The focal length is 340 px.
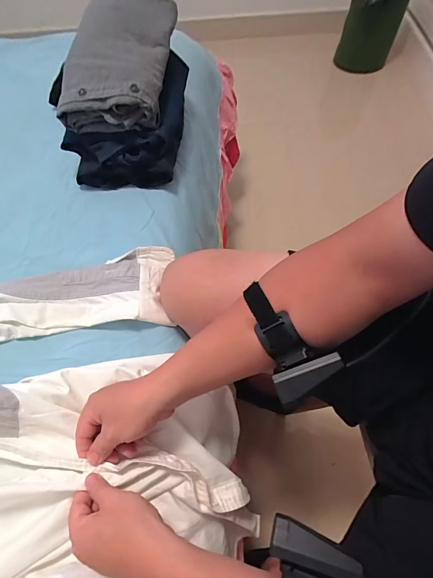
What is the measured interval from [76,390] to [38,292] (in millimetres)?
181

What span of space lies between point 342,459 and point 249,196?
1.05m

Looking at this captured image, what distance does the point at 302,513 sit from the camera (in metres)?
0.78

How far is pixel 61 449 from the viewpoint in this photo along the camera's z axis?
1.243ft

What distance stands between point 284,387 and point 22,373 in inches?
14.02

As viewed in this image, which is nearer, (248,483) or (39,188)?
(39,188)

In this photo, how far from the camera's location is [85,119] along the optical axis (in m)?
0.57

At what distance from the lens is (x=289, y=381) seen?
0.34 metres

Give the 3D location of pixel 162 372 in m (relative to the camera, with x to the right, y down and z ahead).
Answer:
(-0.061, 0.092, 0.351)

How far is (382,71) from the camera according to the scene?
196.1 centimetres

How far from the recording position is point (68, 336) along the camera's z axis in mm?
468

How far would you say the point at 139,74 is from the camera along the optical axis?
586mm

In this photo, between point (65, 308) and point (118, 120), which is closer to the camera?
point (65, 308)

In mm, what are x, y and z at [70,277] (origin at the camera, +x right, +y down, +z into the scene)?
(-231, -13, 505)

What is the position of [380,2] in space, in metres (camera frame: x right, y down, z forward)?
(0.672, -1.207, 1.751)

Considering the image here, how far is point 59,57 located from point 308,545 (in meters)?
1.05

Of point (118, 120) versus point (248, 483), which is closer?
point (118, 120)

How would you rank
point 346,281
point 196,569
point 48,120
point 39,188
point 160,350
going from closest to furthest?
point 196,569, point 346,281, point 160,350, point 39,188, point 48,120

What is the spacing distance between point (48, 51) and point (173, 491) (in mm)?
1023

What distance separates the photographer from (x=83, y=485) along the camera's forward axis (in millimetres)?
341

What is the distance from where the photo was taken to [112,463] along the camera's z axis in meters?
0.36

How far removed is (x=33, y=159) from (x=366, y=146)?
5.296 feet

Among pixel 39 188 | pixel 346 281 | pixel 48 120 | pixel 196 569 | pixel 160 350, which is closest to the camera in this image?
pixel 196 569
